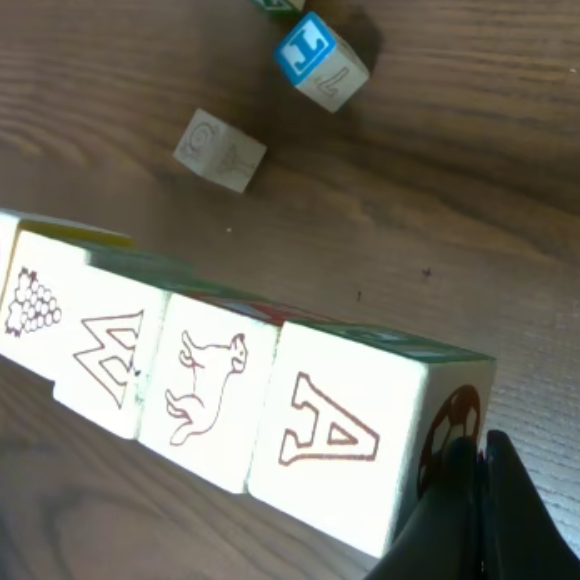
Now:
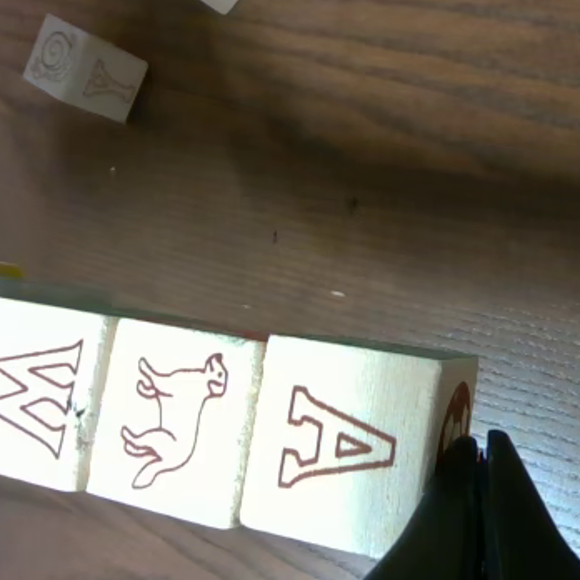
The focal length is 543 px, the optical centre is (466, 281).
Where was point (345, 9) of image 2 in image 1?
[433, 115]
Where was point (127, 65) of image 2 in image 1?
[252, 149]
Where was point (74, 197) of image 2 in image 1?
[194, 250]
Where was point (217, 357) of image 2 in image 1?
moved
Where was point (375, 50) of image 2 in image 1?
[455, 150]
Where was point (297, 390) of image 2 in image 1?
moved
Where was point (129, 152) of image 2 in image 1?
[243, 217]
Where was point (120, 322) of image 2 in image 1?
moved
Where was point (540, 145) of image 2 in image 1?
out of view
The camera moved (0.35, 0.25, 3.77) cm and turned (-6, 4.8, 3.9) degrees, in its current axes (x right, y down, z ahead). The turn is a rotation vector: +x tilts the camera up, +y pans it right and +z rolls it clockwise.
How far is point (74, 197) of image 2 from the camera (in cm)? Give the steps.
Same point in image 1: (194, 250)
Lens distortion: too large to triangulate
Depth ~ 26.0 cm
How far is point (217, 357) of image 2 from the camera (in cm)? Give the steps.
Same point in image 1: it moved, so can't triangulate
Depth ~ 8.6 cm
